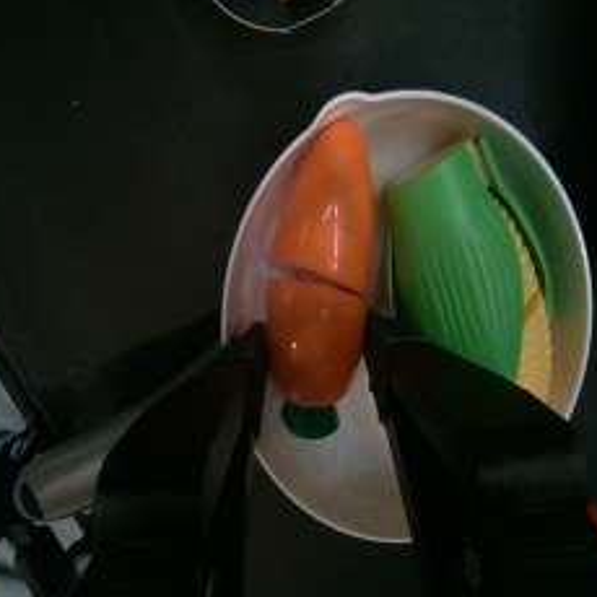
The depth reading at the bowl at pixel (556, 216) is twelve centimetres.
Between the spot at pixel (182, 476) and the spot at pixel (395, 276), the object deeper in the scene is the spot at pixel (395, 276).
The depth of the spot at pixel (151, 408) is nine centimetres.
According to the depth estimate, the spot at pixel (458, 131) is twelve centimetres from the camera.
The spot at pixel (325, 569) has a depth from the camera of twenty-one centimetres.
